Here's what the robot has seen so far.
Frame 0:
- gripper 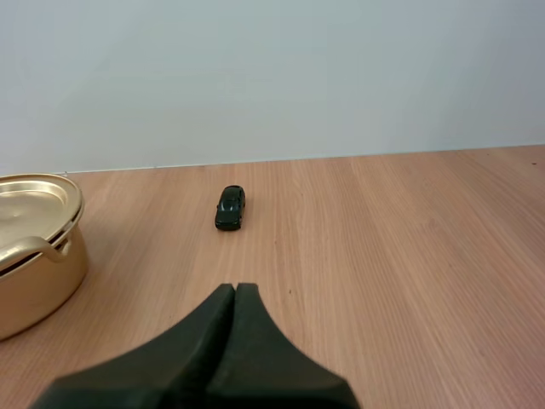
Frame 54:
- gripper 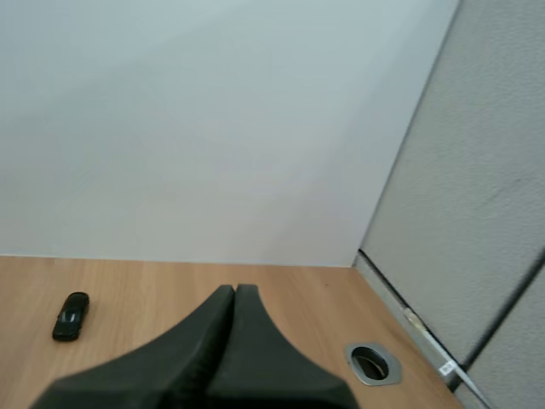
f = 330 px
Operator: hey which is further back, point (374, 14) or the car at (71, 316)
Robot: Point (374, 14).
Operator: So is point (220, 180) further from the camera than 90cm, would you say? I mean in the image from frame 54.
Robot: Nope.
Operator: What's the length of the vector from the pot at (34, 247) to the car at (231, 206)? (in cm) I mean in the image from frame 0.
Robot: Around 18.5cm, point to point.
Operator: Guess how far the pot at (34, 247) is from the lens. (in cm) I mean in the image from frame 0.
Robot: About 22.4cm from the camera.
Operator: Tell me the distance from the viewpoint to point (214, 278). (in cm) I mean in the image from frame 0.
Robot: Roughly 30.2cm from the viewpoint.
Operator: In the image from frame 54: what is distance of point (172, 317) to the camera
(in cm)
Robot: I'd say 45.3cm.
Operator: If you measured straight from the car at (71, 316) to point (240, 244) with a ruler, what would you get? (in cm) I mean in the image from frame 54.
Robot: About 27.4cm apart.
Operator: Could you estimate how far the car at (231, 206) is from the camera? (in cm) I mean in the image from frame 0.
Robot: It's roughly 36.5cm from the lens.
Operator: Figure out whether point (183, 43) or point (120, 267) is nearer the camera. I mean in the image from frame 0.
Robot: It looks like point (120, 267) is nearer.
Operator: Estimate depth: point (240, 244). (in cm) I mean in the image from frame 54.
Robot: It's 58.5cm away.
